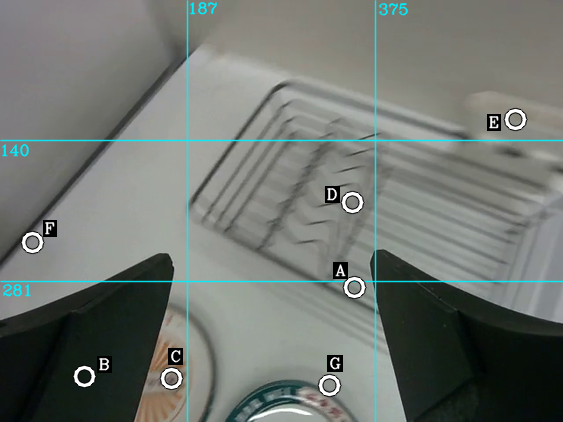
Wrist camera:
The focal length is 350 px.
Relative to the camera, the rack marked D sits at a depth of 0.523 m.
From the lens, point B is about 0.084 m away.
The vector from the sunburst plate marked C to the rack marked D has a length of 0.348 m.
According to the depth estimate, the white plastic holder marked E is 0.412 m from the camera.
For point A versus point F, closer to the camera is point A.
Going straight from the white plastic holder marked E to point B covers 0.487 m.
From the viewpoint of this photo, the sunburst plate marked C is 0.452 m away.
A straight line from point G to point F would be 0.538 m long.
